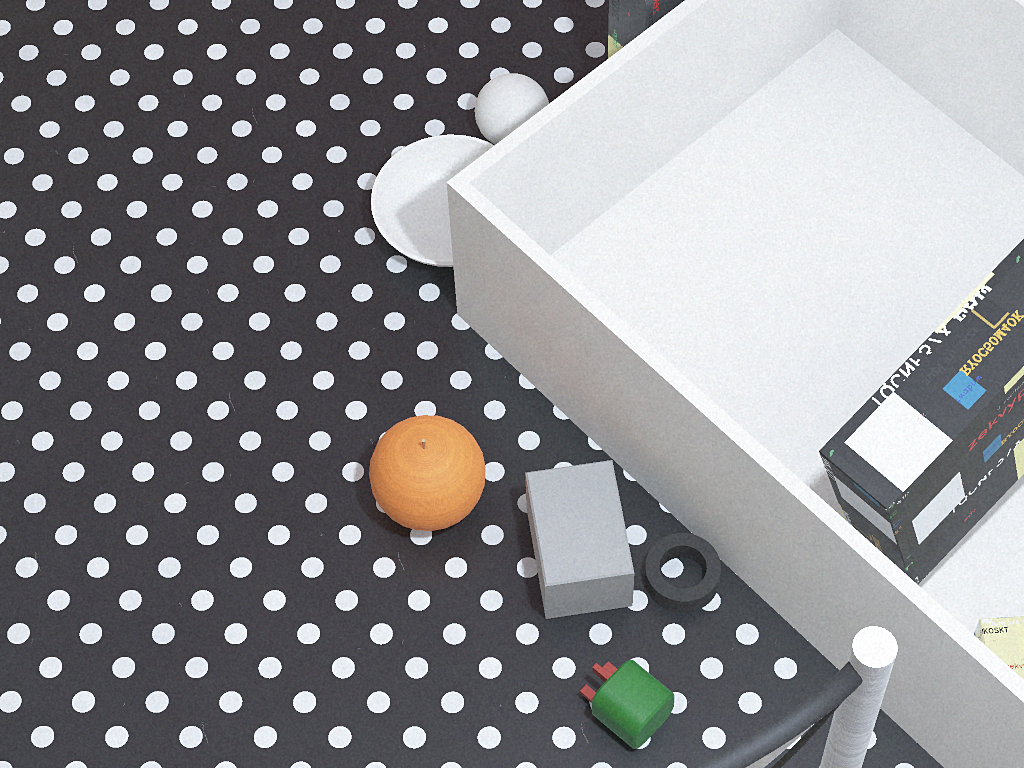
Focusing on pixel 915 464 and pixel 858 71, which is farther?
pixel 858 71

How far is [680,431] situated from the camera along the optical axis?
1507 mm

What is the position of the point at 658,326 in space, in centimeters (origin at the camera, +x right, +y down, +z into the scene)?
(10.6, -4.2, 168.6)

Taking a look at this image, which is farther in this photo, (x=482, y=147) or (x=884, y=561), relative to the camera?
(x=482, y=147)

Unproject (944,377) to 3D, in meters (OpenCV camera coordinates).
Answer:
(0.262, -0.004, 1.409)

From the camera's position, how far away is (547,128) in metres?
1.58

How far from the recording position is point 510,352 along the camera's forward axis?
5.451ft

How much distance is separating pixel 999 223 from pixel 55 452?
71.0cm

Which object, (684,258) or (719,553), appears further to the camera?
(684,258)

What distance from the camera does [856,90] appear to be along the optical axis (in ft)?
5.86

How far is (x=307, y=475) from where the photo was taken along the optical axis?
163.5cm

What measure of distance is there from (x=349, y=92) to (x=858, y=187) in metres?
0.40

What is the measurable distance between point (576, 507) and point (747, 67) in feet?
1.30

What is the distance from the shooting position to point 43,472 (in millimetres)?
1641

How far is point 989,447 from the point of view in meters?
1.46

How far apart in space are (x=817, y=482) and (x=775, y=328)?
12.7cm

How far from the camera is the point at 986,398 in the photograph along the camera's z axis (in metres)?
1.40
